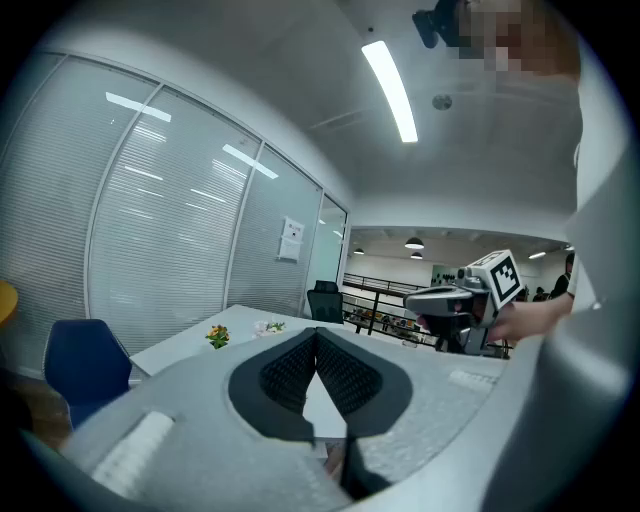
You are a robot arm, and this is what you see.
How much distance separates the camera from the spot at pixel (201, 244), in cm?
Approx. 103.4 cm
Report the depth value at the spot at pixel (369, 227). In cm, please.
Approx. 294.5 cm
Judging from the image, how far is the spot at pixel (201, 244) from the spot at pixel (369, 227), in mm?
Approx. 2789 mm
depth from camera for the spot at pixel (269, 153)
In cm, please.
Approx. 142.8 cm
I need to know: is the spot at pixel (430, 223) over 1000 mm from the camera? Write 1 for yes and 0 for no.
1
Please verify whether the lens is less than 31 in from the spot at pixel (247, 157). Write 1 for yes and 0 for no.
0
